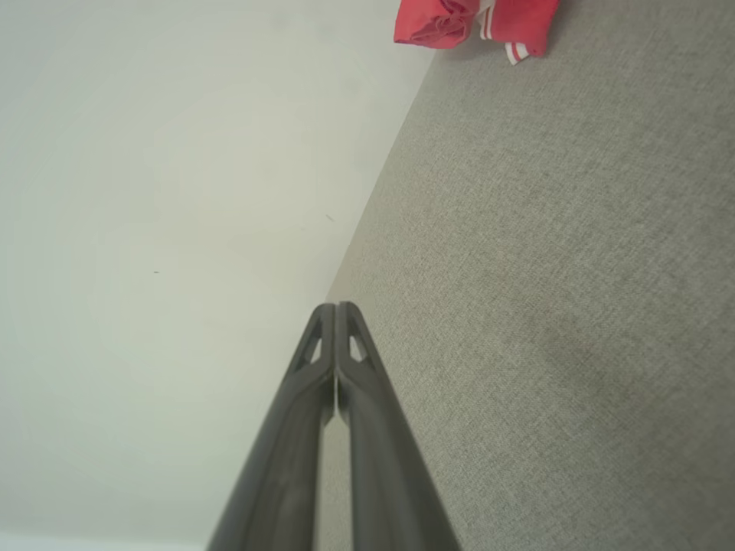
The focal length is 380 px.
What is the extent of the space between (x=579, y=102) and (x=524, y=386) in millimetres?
145

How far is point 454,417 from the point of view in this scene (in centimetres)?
20.2

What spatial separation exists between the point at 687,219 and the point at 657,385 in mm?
59

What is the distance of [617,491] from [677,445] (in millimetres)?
26

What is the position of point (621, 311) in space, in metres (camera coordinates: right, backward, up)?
(0.097, -0.145, -0.014)

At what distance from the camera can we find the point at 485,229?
232mm

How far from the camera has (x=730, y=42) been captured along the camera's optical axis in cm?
14.1

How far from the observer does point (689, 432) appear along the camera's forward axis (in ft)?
0.379

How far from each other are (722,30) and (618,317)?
4.51 inches

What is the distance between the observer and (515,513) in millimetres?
155

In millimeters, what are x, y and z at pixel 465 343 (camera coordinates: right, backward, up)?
(56, -213, -39)

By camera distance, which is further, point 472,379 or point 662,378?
point 472,379

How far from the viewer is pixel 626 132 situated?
6.60 inches

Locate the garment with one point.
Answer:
(518, 18)

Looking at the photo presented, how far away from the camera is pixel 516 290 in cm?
19.3

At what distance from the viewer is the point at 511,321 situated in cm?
18.9

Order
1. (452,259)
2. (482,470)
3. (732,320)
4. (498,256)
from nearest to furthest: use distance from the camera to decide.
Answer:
(732,320)
(482,470)
(498,256)
(452,259)

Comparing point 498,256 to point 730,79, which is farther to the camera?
point 498,256
